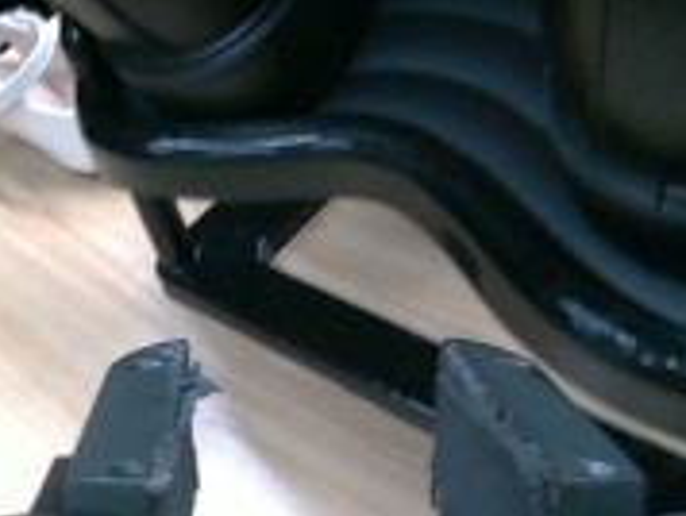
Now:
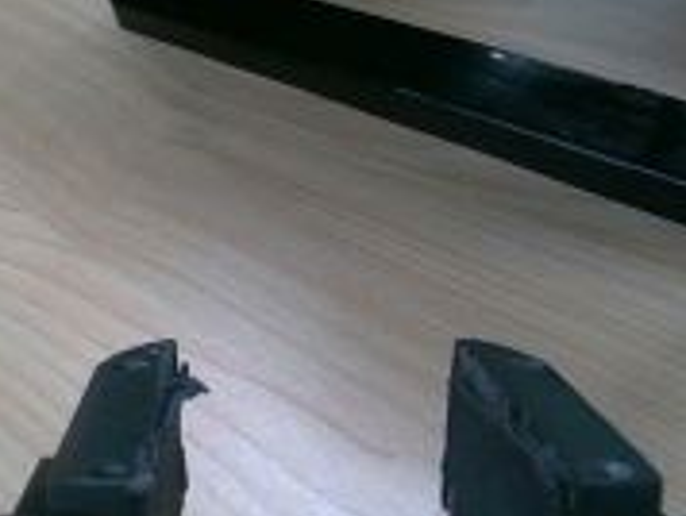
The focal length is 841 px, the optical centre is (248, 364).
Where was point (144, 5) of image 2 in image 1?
[187, 285]
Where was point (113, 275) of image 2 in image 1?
out of view
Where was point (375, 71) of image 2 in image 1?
[393, 381]
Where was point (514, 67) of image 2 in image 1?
hidden
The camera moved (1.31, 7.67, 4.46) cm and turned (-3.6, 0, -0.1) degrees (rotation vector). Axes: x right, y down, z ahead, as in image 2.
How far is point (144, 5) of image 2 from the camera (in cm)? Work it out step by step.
Same point in image 1: (187, 285)
Lens distortion: small
Corrected for the turn = (187, 285) rotated by (3.6, 0, 0.1) degrees = (187, 231)
Parallax in y = 231 - 5 = 226 px
Pixels from centre = 231 - 364 = -133 px
Depth = (focal length * move down - pixels from centre * move ahead) / parallax = (841 * 7.67 - (-133) * 4.46) / 226 = (6450.47 - (-593.18)) / 226 = 7043.65 / 226 = 31.2 cm
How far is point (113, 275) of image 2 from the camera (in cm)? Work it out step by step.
Same point in image 1: out of view, so can't triangulate
Estimated depth ≈ 25.0 cm
